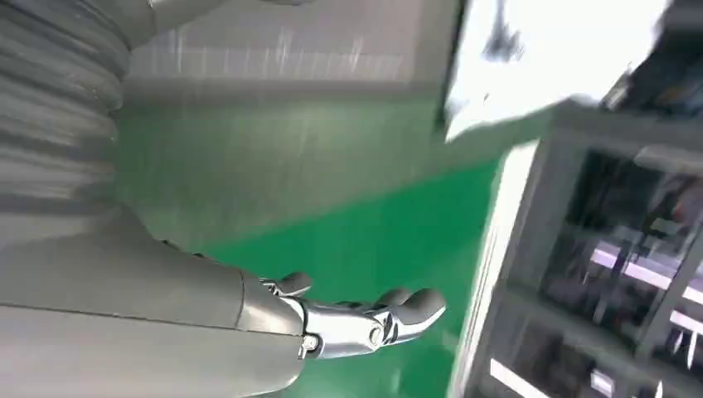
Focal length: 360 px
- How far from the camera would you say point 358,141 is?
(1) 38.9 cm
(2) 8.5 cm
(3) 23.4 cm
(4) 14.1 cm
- 3
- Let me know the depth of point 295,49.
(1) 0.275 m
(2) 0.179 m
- 2
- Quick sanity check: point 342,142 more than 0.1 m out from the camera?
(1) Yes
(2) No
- 1
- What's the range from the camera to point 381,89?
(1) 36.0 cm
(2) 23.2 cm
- 2
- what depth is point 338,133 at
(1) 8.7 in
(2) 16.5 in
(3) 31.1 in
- 1
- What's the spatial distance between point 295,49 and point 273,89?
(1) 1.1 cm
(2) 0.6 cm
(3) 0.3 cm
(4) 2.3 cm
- 4
